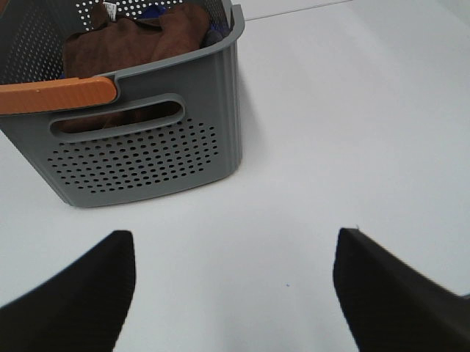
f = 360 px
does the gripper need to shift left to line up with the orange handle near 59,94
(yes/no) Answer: yes
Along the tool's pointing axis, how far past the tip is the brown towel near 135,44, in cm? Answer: approx. 38.2 cm
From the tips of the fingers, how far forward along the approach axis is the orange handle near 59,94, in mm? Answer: approx. 191 mm
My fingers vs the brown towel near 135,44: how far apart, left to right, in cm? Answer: left: 11.9 cm
